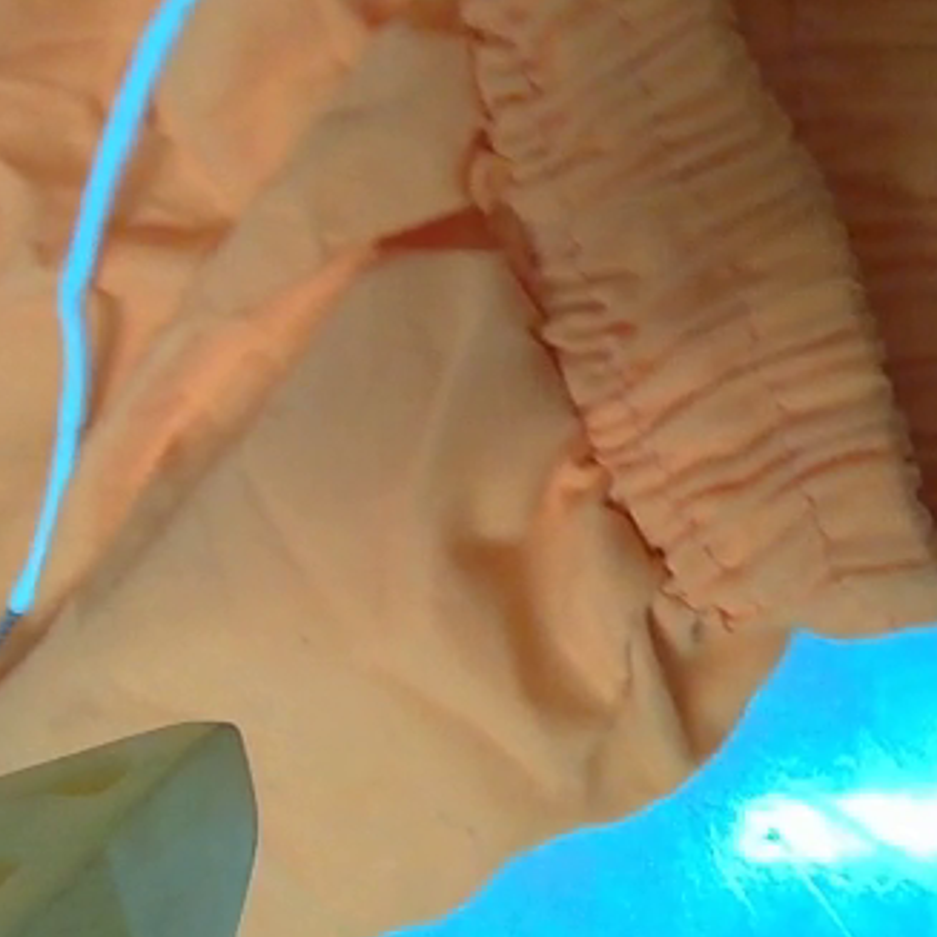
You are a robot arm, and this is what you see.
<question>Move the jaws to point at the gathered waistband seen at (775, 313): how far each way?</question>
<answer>right by 15 millimeters and up by 23 millimeters</answer>
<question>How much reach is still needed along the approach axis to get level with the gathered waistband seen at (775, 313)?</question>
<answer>43 millimeters</answer>
